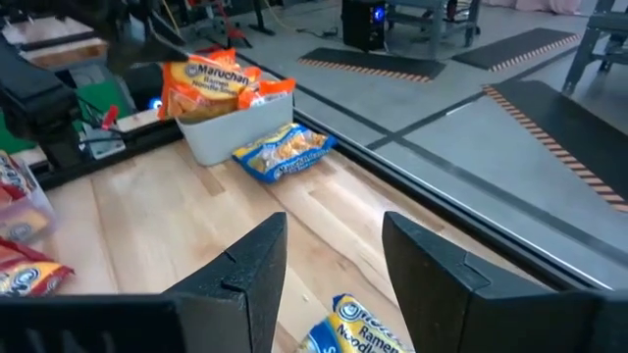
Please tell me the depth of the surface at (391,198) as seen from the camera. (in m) Around 0.43 metres
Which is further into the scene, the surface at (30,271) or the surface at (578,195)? The surface at (578,195)
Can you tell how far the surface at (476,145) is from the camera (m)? Around 1.91 metres
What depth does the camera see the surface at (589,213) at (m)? Around 1.44 metres
